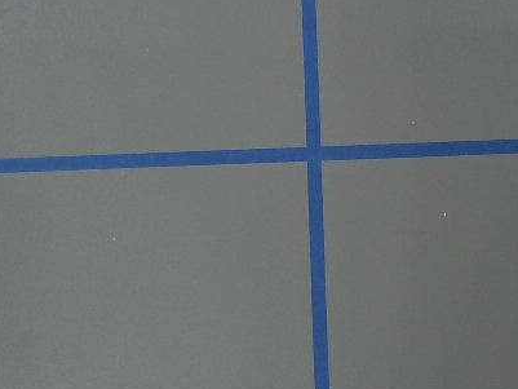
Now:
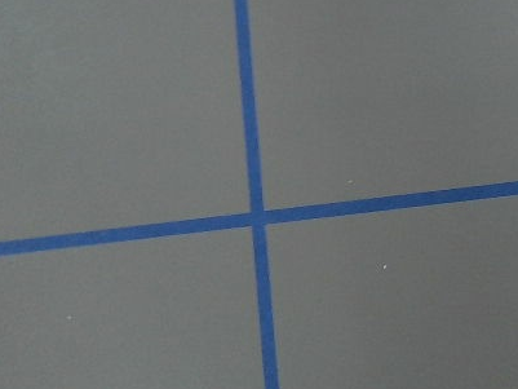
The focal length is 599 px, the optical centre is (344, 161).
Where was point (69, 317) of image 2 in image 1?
[111, 241]
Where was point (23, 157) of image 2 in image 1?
[71, 70]
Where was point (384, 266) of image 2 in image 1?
[443, 214]
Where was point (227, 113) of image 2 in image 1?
[289, 39]
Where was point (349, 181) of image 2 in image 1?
[413, 122]
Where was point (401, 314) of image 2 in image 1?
[457, 265]
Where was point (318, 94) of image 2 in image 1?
[386, 27]
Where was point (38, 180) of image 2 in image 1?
[85, 96]
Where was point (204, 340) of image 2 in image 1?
[251, 276]
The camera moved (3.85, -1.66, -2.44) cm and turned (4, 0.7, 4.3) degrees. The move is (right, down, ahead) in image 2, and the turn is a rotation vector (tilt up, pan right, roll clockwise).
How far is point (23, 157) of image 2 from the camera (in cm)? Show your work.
Match in image 1: (71, 70)
Lens distortion: small
Without the rotation = (71, 70) rotated by (-4, -0.7, -4.3) degrees = (60, 133)
Disparity in x = 60 - 23 = 37 px
Pixels from centre = 60 - 344 = -284 px
Depth = (focal length * move right - pixels from centre * move ahead) / disparity = (599 * 3.85 - (-284) * (-2.44)) / 37 = (2306.15 - 692.96) / 37 = 1613.19 / 37 = 43.6 cm
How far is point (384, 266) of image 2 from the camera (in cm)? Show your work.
Match in image 1: (443, 214)
Lens distortion: small
Without the rotation = (443, 214) rotated by (-4, -0.7, -4.3) degrees = (442, 249)
Disparity in x = 442 - 384 = 58 px
Pixels from centre = 442 - 344 = 98 px
Depth = (focal length * move right - pixels from centre * move ahead) / disparity = (599 * 3.85 - 98 * (-2.44)) / 58 = (2306.15 - (-239.12)) / 58 = 2545.27 / 58 = 43.9 cm
